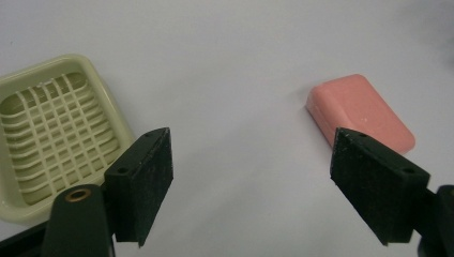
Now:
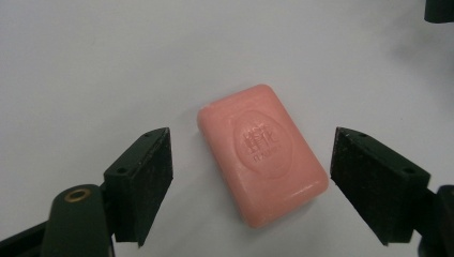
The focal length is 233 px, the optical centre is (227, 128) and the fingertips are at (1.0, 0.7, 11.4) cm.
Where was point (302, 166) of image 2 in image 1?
[394, 129]
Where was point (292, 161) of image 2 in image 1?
[386, 124]
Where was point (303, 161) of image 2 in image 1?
[394, 125]
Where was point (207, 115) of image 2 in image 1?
[322, 90]
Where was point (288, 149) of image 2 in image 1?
[382, 117]
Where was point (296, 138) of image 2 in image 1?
[387, 110]
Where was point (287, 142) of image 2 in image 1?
[381, 113]
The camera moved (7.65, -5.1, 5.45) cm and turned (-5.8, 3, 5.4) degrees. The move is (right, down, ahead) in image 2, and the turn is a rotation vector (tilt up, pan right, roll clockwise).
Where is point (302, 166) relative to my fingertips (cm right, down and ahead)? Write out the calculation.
In image 1: (394, 129)
Lens distortion: small
Without the rotation = (394, 129) rotated by (5.8, -3, -5.4) degrees = (376, 91)
Parallax in y = 91 − 166 = -75 px
Pixels from centre = 91 − 128 = -37 px
Depth = (focal length × move down − pixels from centre × move ahead) ÷ parallax = (233 × (-5.1) − (-37) × 5.45) ÷ (-75) = (-1188.3 − (-201.65)) ÷ (-75) = -986.65 ÷ (-75) = 13.2 cm
Right of the camera = (x − centre x) × depth ÷ focal length = (302 − 227) × 13.2 ÷ 233 = 4.2 cm
Down from the camera = (y − centre y) × depth ÷ focal length = (166 − 128) × 13.2 ÷ 233 = 2.2 cm
From the fingertips = (right, down, depth) − fingertips = (4.2, 2.2, 13.2) − (1.0, 0.7, 11.4) = (3.2, 1.5, 1.8) cm
Is that point where the fingertips would close? no
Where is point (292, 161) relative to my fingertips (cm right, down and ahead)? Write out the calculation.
In image 1: (386, 124)
Lens distortion: small
Without the rotation = (386, 124) rotated by (5.8, -3, -5.4) degrees = (368, 87)
Parallax in x = 368 − 292 = 76 px
Pixels from centre = 368 − 227 = 141 px
Depth = (focal length × move right − pixels from centre × move ahead) ÷ parallax = (233 × 7.65 − 141 × 5.45) ÷ 76 = (1782.45 − 768.45) ÷ 76 = 1014 ÷ 76 = 13.3 cm
Right of the camera = (x − centre x) × depth ÷ focal length = (292 − 227) × 13.3 ÷ 233 = 3.7 cm
Down from the camera = (y − centre y) × depth ÷ focal length = (161 − 128) × 13.3 ÷ 233 = 1.9 cm
From the fingertips = (right, down, depth) − fingertips = (3.7, 1.9, 13.3) − (1.0, 0.7, 11.4) = (2.7, 1.2, 1.9) cm
Is that point where the fingertips would close? no
